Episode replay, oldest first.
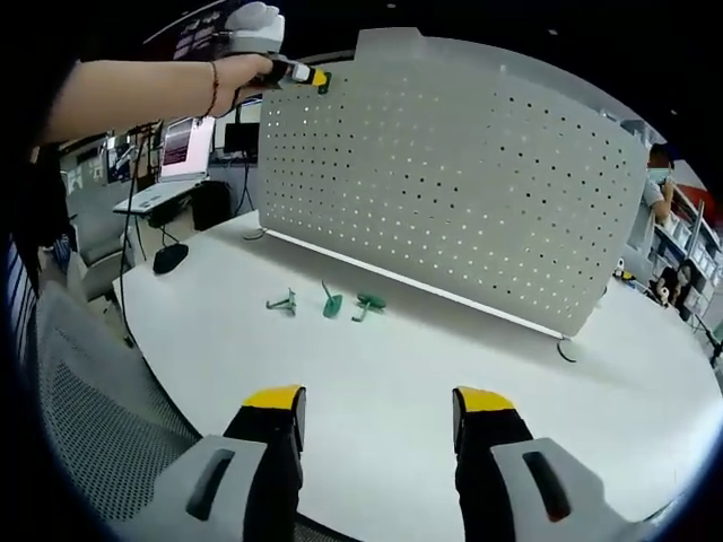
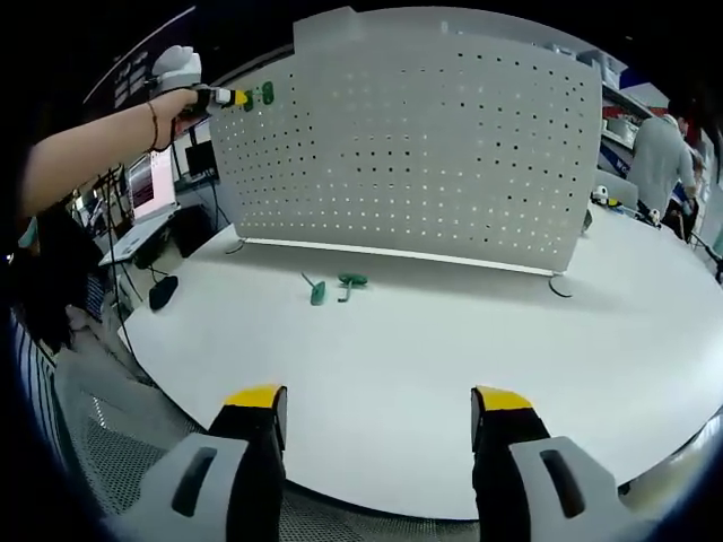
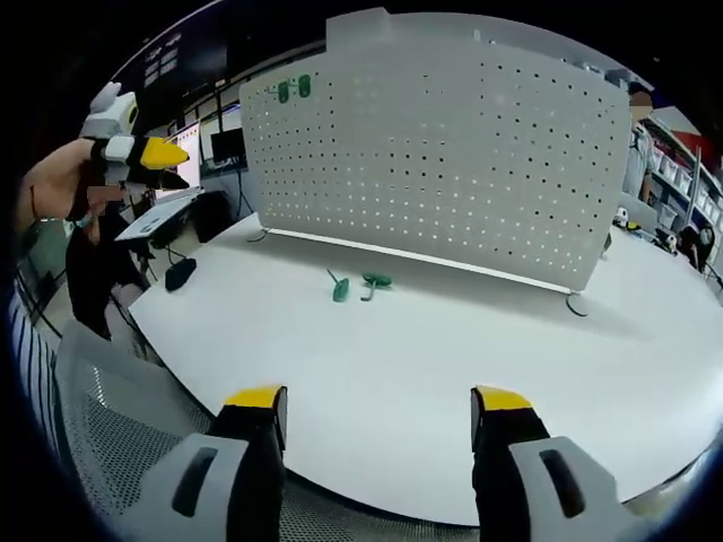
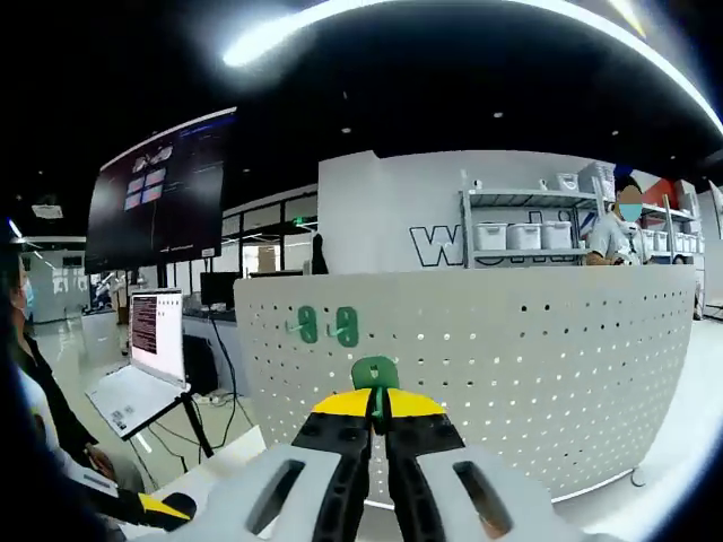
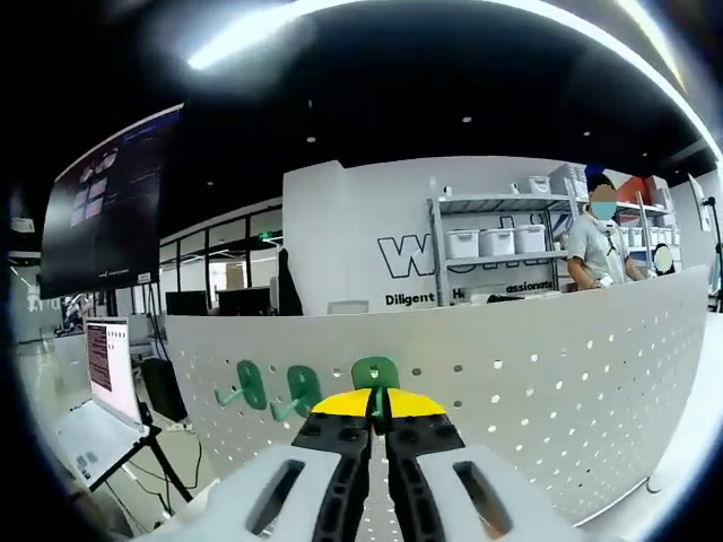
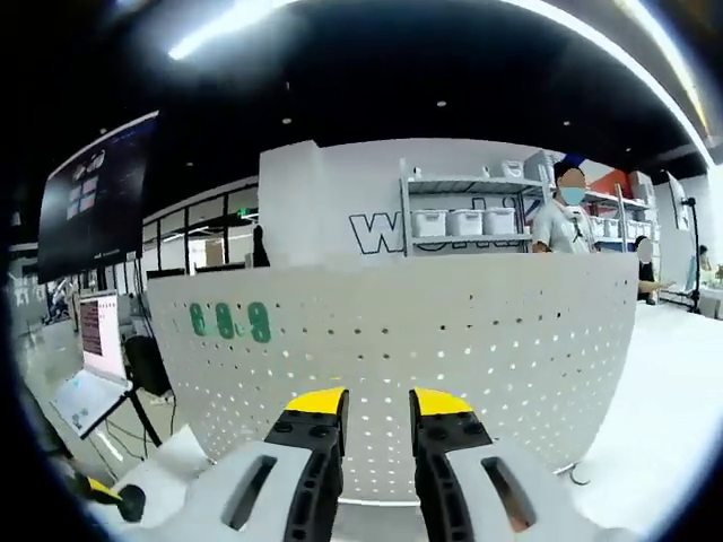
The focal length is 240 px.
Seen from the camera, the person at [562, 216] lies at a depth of 1166 millimetres.
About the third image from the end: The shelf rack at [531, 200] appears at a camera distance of 2014 millimetres.
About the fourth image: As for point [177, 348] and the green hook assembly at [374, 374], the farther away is point [177, 348].
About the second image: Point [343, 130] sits 310 millimetres from the camera.
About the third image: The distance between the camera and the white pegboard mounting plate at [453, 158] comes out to 300 millimetres.
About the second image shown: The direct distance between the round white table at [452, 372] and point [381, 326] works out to 106 millimetres.
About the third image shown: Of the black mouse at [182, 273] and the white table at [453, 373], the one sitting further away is the black mouse.
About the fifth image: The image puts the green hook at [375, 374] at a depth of 123 millimetres.
